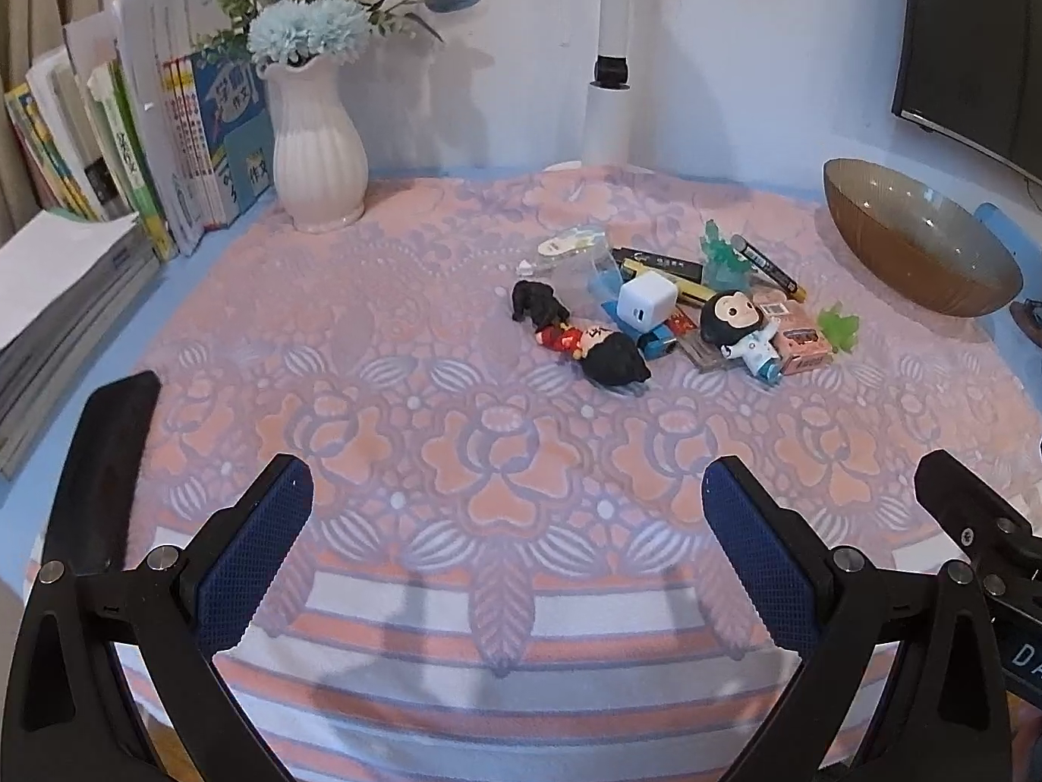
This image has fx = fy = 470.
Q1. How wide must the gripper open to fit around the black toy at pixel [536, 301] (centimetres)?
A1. About 3.3 centimetres

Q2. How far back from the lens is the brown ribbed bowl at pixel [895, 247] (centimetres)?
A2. About 28.3 centimetres

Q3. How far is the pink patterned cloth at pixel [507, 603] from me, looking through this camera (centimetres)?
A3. About 17.1 centimetres

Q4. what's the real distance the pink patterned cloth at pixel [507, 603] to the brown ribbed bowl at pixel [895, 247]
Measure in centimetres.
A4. About 38.6 centimetres

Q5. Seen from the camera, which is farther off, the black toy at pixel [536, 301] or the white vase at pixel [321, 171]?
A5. The white vase

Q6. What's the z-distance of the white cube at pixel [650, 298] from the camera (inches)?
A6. About 10.7 inches

